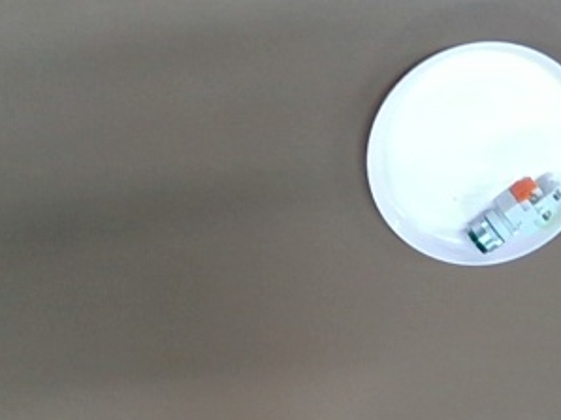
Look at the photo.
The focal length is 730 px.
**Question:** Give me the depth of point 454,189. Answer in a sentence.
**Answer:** The estimated depth of point 454,189 from the camera is 59.9 centimeters.

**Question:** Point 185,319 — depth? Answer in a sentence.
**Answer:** The image puts point 185,319 at a depth of 66.0 centimeters.

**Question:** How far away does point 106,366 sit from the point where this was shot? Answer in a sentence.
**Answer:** From the lens, point 106,366 is about 68.2 centimeters away.

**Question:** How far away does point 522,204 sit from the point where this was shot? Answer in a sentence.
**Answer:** In this image, the depth of point 522,204 is roughly 57.6 centimeters.

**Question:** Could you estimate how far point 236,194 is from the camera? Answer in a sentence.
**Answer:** The camera depth at point 236,194 is 61.9 centimeters.

